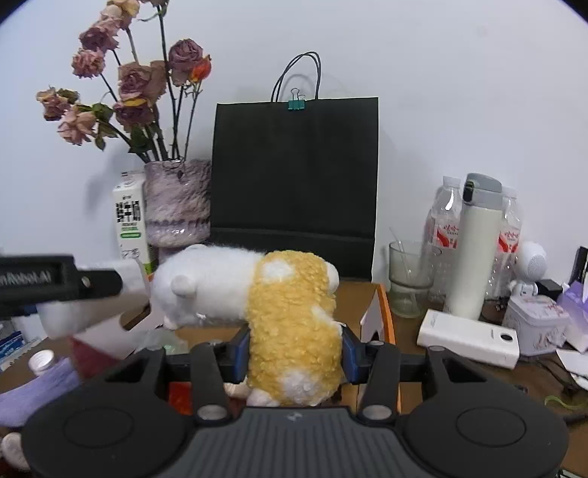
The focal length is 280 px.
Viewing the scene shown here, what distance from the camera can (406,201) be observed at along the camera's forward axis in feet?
1.577

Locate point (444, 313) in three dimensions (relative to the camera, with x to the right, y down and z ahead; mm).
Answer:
(238, 112, 383)

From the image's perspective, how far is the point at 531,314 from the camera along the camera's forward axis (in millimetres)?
274

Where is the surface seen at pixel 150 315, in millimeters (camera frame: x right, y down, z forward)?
(-205, 104, 350)

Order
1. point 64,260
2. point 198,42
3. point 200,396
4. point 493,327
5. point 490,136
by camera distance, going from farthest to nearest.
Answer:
point 198,42 > point 490,136 > point 493,327 > point 64,260 > point 200,396

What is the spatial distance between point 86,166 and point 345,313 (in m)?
0.743

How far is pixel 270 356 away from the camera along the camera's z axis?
110mm

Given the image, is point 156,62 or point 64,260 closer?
point 64,260

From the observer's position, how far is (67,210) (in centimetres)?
64.3

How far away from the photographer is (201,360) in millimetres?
79

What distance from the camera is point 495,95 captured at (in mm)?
391

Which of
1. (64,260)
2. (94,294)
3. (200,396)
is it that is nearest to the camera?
(200,396)

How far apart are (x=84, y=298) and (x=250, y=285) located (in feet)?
0.324

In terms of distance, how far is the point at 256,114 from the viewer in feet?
1.311

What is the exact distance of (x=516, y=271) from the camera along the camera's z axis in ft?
1.386

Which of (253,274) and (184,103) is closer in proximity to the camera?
(253,274)

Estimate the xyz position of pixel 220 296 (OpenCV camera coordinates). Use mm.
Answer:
(-38, 29, 138)

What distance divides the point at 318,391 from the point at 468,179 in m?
0.354

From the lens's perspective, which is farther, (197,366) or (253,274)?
(253,274)

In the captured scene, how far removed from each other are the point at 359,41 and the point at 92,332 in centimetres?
61.7

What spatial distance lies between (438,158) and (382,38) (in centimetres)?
25.5

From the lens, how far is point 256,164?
409mm

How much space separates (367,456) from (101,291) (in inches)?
6.30
